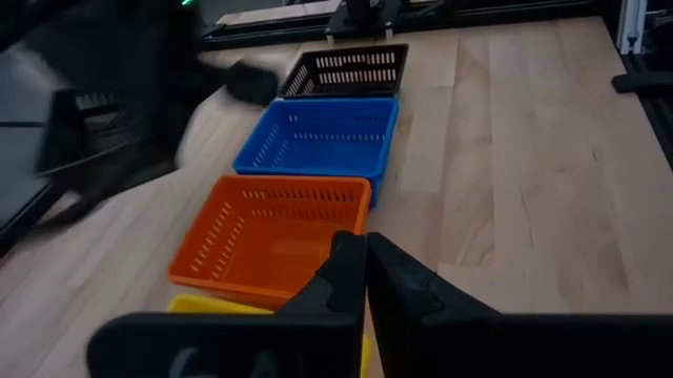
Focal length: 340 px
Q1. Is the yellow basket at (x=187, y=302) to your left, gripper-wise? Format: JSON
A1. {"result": true}

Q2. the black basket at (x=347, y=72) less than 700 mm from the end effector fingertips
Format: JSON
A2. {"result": true}

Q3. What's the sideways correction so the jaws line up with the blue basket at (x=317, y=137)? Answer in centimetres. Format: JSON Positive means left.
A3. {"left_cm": 3.9}

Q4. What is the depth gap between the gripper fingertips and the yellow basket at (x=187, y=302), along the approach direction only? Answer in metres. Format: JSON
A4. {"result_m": 0.119}

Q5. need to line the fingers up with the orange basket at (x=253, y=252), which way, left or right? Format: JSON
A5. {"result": "left"}

